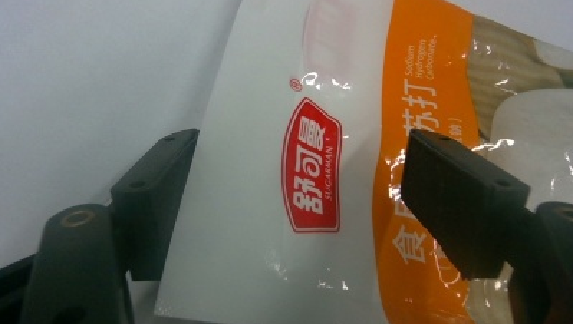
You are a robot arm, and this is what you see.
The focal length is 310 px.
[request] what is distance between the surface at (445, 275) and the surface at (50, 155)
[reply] about 132 mm
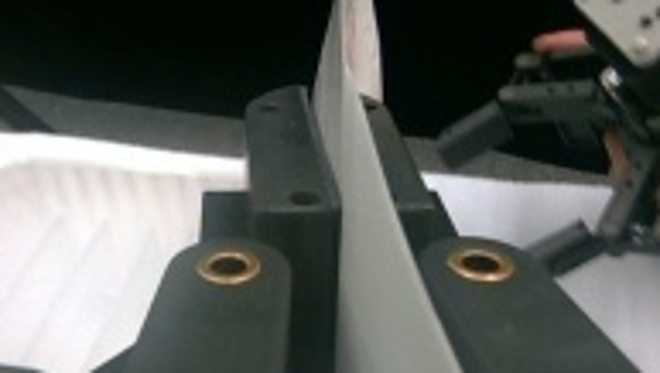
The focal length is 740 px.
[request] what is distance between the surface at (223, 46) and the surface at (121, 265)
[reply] about 883 mm
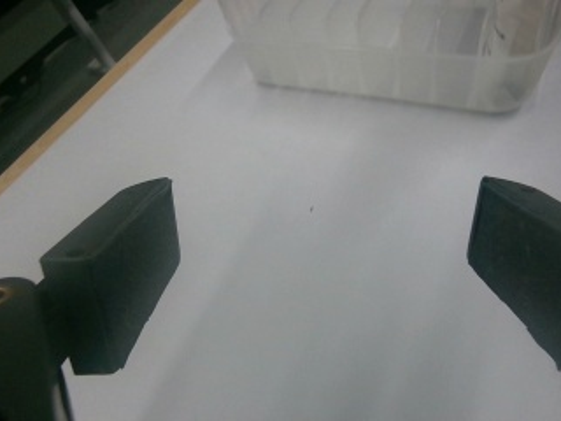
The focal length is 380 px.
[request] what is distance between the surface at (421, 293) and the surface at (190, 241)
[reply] about 150 mm
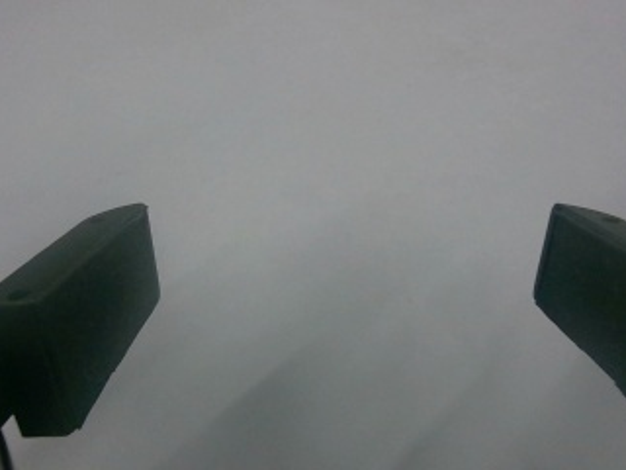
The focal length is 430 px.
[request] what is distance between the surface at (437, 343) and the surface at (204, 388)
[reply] about 71 mm
